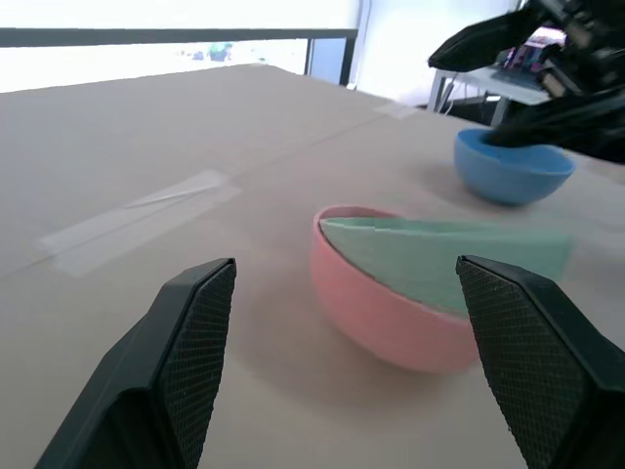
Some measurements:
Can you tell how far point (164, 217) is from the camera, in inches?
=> 14 inches.
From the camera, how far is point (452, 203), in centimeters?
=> 43 centimeters.
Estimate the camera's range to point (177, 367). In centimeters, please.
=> 6 centimeters.
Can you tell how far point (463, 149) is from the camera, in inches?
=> 17 inches.
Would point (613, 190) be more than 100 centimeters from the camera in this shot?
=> Nope.
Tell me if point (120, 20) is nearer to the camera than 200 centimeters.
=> Yep.
